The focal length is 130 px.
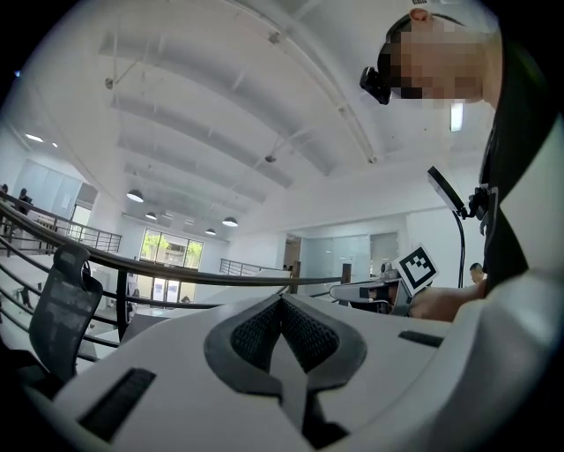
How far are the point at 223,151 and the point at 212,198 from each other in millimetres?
3270

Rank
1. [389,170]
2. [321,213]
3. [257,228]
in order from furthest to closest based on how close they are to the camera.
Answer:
1. [257,228]
2. [321,213]
3. [389,170]

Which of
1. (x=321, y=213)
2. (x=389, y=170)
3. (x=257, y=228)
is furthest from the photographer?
(x=257, y=228)

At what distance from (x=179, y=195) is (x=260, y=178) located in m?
4.379

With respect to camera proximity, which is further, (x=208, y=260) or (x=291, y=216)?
(x=208, y=260)

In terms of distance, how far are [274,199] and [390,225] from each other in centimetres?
430.5

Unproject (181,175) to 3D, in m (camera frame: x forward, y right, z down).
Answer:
(4.307, -4.030, -2.059)

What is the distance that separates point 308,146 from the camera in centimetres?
296.8

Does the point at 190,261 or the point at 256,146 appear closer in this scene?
the point at 256,146

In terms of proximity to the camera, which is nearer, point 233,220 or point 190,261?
point 233,220

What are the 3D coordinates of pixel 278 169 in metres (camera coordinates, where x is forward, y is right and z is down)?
(4.014, -0.169, -1.818)

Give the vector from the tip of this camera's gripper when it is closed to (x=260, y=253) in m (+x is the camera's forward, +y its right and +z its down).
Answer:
(5.427, -1.018, 1.067)

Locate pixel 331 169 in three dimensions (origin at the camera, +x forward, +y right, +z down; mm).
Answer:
(3580, 1382, -1700)

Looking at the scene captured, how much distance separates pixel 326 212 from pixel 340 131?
199.3cm

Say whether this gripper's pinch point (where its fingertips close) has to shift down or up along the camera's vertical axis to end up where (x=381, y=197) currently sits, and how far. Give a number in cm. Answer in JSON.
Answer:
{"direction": "up", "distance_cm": 71.9}

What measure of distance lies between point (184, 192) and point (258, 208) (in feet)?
11.300

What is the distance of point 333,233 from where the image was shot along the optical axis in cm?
501.7

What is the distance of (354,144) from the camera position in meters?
2.602

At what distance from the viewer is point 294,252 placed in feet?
21.848

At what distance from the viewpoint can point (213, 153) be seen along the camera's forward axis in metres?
3.420

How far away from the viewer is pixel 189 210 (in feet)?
21.353

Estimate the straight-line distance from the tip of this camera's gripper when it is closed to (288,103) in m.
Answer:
3.047

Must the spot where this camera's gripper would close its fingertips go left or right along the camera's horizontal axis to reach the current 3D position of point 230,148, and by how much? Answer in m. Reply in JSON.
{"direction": "left", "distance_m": 1.509}

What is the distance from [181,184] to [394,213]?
7.414 m

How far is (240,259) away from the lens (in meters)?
6.574

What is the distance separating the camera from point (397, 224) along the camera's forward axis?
3.543 meters

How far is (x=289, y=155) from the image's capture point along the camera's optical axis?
3.384 m
